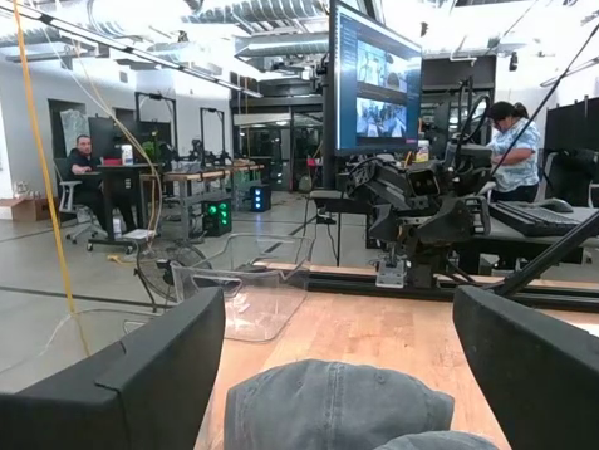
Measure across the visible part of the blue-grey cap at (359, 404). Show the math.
Actual size: about 18.9 cm
Edge pixels: (225, 404), (453, 404)
Size in the image = 453 - 225 = 228 px
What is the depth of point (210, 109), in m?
5.48
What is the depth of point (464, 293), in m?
0.10
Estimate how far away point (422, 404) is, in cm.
30.9
